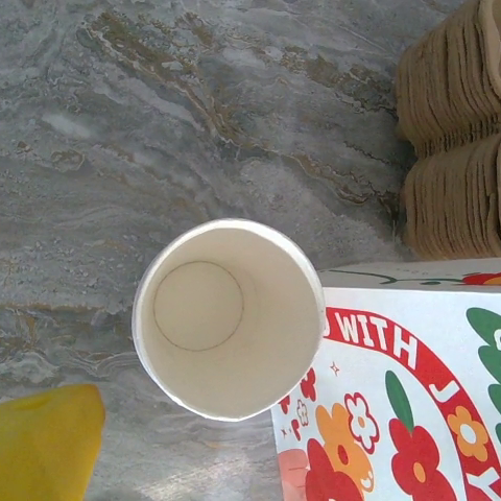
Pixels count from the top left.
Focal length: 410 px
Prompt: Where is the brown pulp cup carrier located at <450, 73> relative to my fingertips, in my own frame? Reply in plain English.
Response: You'd move 4.3 in to the right, 2.4 in up and 10.3 in forward.

